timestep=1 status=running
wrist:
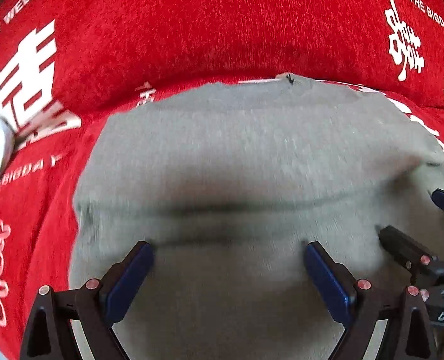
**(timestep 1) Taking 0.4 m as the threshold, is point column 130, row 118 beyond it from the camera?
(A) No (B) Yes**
A

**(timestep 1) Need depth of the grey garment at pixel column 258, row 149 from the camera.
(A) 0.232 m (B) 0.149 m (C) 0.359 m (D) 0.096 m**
B

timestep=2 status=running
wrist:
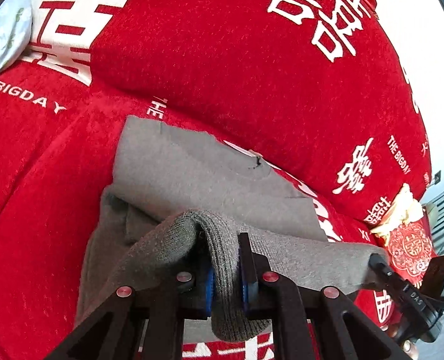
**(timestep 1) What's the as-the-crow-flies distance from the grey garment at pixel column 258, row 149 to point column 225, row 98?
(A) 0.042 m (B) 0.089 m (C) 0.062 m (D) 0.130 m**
D

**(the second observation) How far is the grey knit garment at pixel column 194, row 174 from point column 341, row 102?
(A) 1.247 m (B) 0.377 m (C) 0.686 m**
B

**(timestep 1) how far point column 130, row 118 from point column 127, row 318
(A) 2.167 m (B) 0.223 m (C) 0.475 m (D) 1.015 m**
B

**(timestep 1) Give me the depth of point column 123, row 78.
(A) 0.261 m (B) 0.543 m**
A

